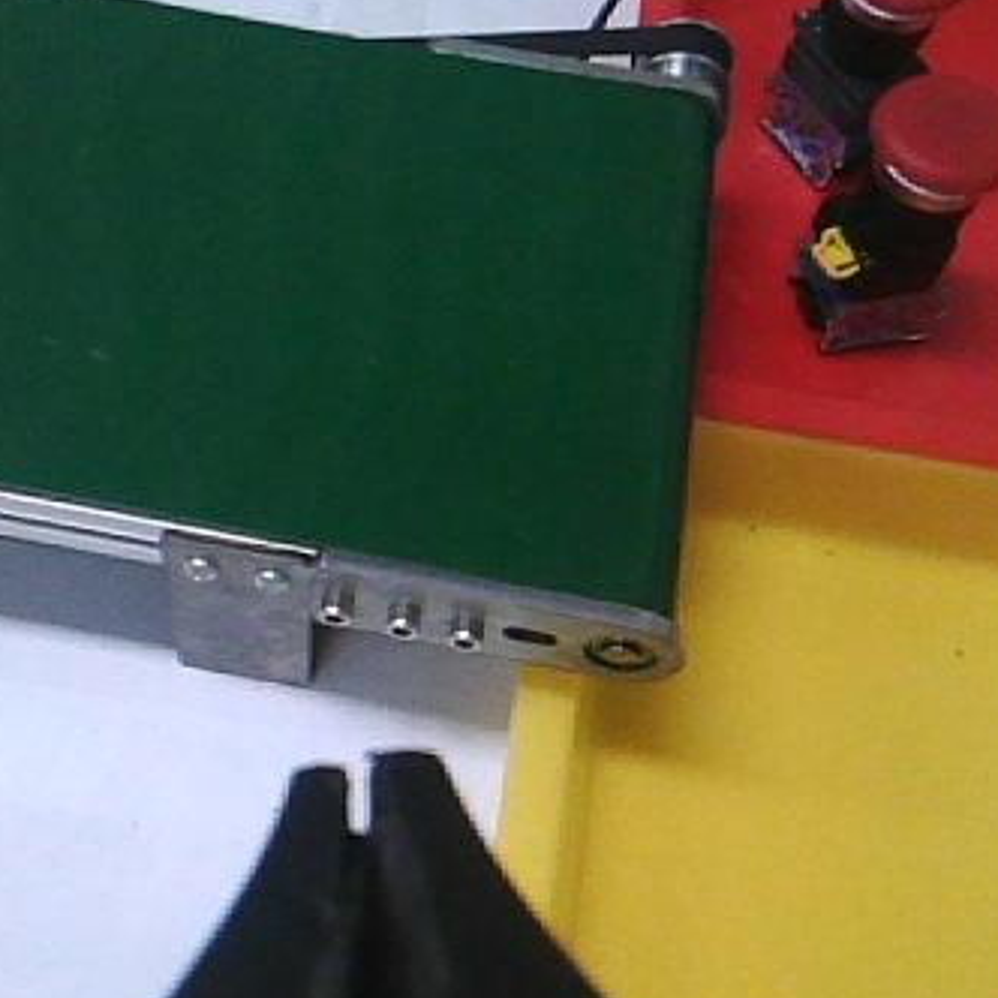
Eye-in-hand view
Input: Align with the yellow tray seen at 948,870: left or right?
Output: right
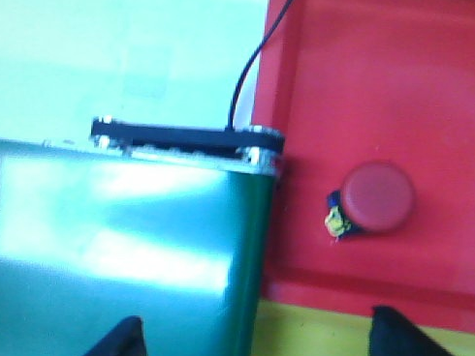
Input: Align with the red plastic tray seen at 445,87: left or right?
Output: right
